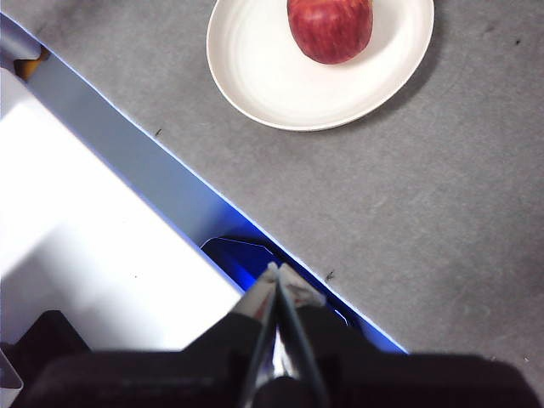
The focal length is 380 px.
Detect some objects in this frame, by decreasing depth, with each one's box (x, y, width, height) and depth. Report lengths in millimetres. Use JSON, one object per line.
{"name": "white plate", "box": [207, 0, 227, 131], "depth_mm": 374}
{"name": "red apple", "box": [287, 0, 86, 64], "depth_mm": 298}

